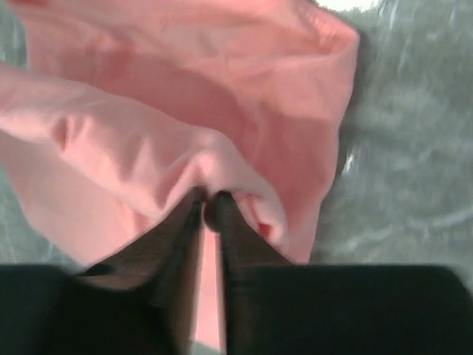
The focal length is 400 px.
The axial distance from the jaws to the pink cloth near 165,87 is 108 mm.
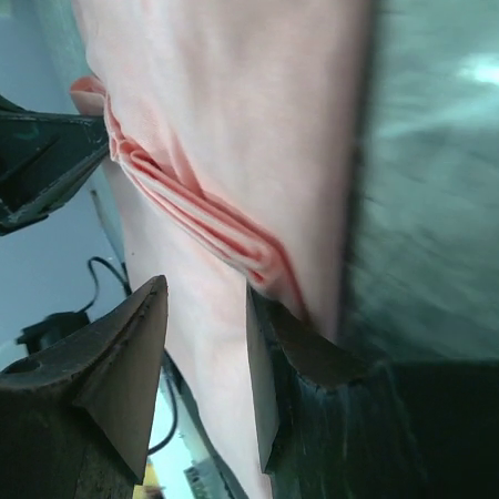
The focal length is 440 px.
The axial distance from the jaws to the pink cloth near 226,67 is 9 mm.
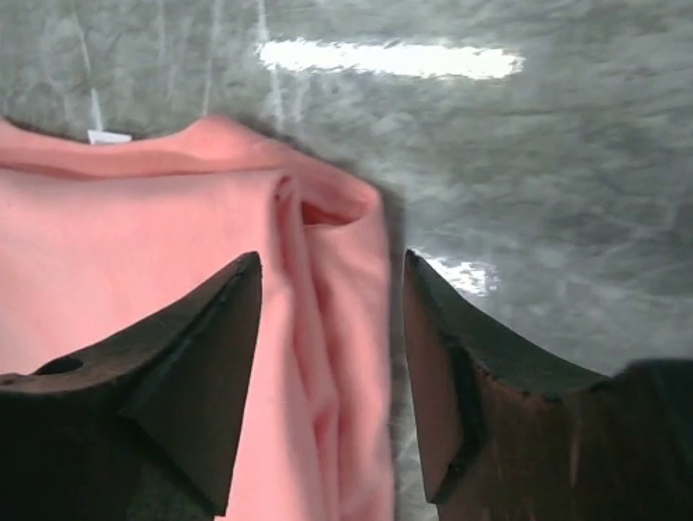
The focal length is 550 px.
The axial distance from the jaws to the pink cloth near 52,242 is 48 mm.
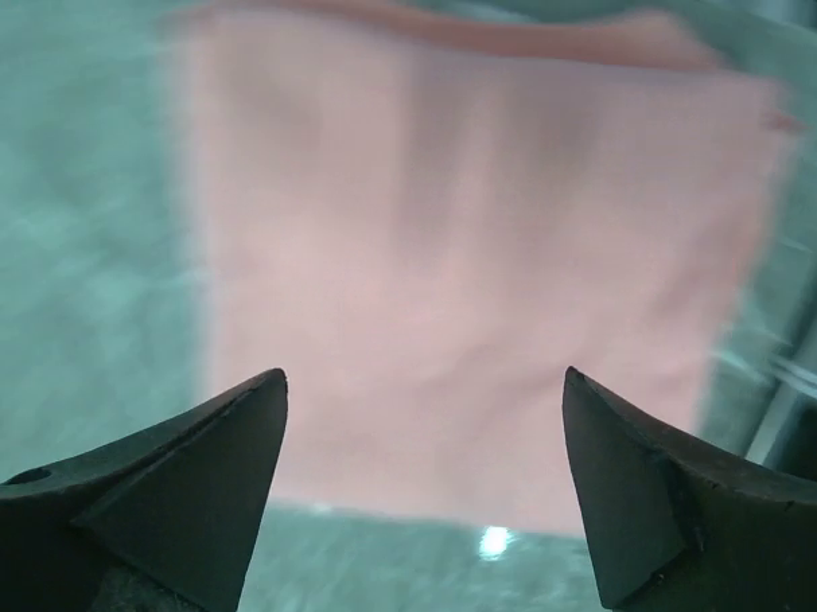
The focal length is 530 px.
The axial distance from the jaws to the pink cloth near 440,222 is 104 mm.
